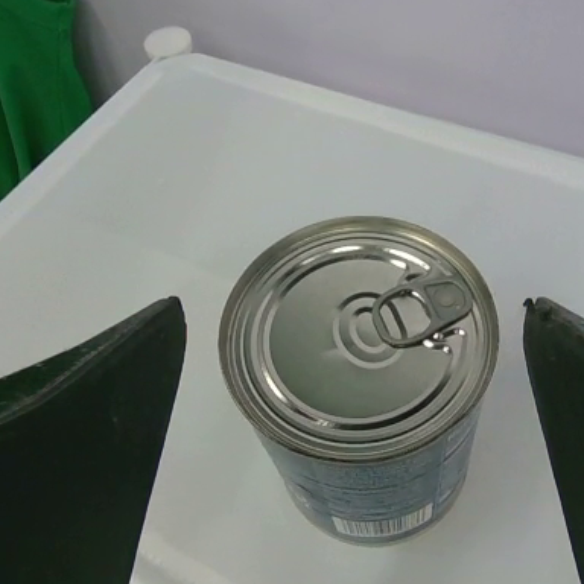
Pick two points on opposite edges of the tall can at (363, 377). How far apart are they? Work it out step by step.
True size ~ 8.1 cm
Endpoints: (260, 438), (494, 302)
Apparent size = sqrt((494 - 260)**2 + (438 - 302)**2) = 271 px
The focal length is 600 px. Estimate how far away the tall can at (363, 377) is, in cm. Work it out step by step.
Distance from the camera = focal length * true size / apparent size = 600 * 8.1 / 271 = 17.9 cm
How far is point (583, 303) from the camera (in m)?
0.302
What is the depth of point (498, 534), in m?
0.242
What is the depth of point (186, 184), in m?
0.367
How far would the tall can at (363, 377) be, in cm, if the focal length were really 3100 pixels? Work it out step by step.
Distance from the camera = focal length * true size / apparent size = 3100 * 8.1 / 271 = 92.7 cm
